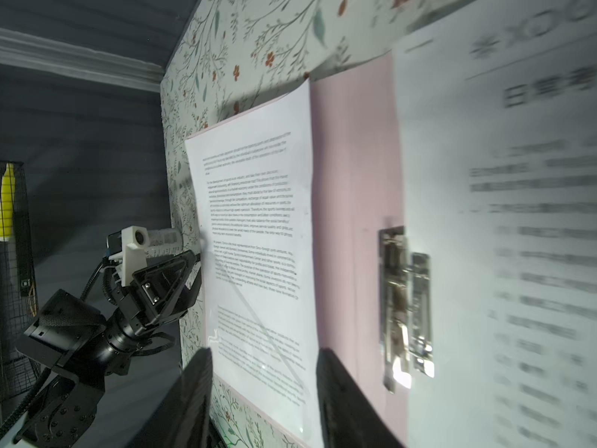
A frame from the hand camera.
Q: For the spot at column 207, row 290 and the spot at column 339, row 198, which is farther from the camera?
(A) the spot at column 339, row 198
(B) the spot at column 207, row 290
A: B
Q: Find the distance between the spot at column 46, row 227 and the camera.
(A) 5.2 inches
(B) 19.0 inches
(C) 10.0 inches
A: B
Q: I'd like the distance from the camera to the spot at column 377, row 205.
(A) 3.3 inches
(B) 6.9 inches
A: B
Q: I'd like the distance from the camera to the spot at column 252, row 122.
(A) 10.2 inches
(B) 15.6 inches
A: A
